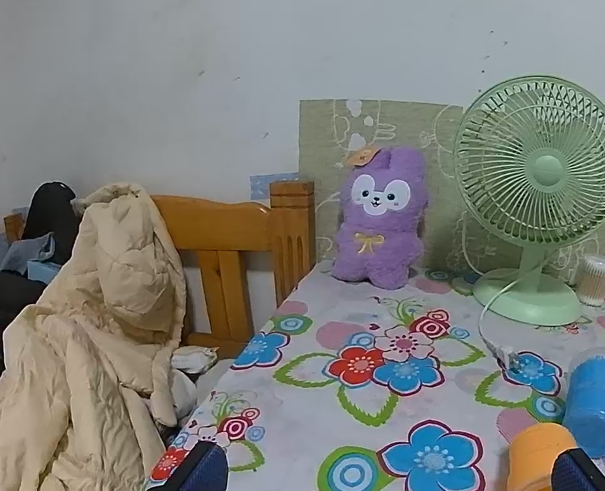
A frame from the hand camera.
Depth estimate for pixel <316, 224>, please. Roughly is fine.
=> Pixel <316, 224> has a depth from the camera of 0.70 m.
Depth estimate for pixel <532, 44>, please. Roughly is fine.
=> Pixel <532, 44> has a depth from the camera of 0.50 m.
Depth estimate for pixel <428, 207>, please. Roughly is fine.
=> Pixel <428, 207> has a depth from the camera of 0.63 m.
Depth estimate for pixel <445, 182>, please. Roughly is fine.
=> Pixel <445, 182> has a depth from the camera of 0.61 m.
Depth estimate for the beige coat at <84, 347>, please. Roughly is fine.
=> The beige coat at <84, 347> has a depth from the camera of 0.44 m.
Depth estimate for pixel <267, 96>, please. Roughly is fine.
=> Pixel <267, 96> has a depth from the camera of 0.67 m.
